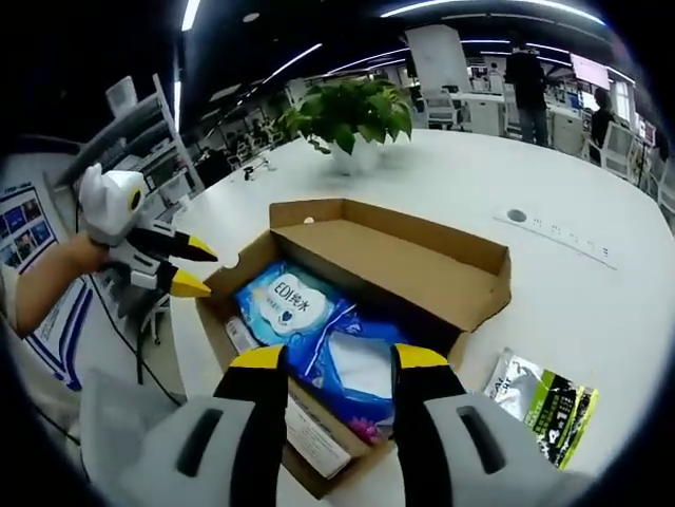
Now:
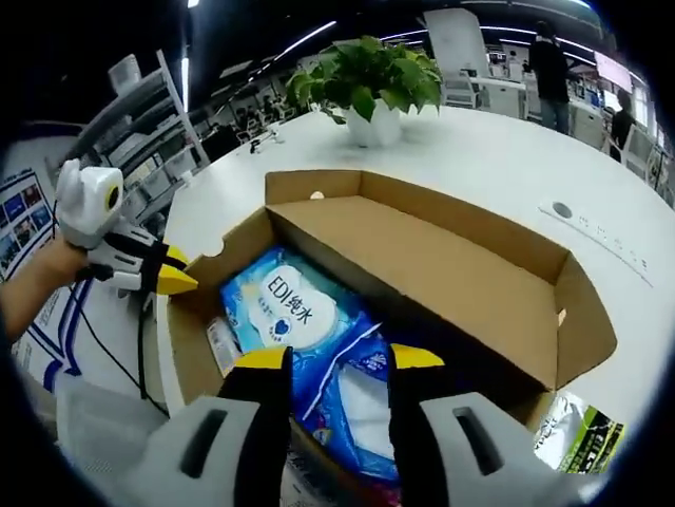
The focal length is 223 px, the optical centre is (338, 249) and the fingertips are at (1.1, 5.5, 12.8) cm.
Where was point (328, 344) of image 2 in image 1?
[321, 324]
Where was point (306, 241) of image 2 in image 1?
[303, 255]
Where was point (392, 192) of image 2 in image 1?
[368, 215]
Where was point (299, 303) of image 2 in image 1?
[299, 298]
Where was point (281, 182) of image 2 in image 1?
[281, 210]
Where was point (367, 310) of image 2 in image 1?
[347, 298]
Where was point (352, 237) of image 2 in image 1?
[336, 250]
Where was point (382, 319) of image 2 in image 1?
[356, 301]
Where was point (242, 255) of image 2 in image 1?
[252, 267]
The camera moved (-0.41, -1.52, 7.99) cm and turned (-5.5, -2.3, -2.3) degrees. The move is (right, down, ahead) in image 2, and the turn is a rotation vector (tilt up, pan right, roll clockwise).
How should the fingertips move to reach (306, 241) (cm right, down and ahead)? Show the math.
In image 1: (303, 255)
Lens distortion: too large to triangulate
Depth: about 19.4 cm
Right of the camera = (x - centre x) * depth / focal length = (306 - 338) * 19.4 / 223 = -2.8 cm
Down from the camera = (y - centre y) * depth / focal length = (241 - 249) * 19.4 / 223 = -0.7 cm
From the fingertips = (right, down, depth) - fingertips = (-2.8, -0.7, 19.4) - (1.1, 5.5, 12.8) = (-3.9, -6.2, 6.6) cm
Is that point where the fingertips would close? no
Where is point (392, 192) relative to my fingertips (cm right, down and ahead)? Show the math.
In image 1: (368, 215)
Lens distortion: too large to triangulate
Depth: about 28.5 cm
Right of the camera: about 7.3 cm
Down from the camera: about -7.6 cm
From the fingertips = (right, down, depth) - fingertips = (7.3, -7.6, 28.5) - (1.1, 5.5, 12.8) = (6.2, -13.1, 15.7) cm
Is that point where the fingertips would close? no
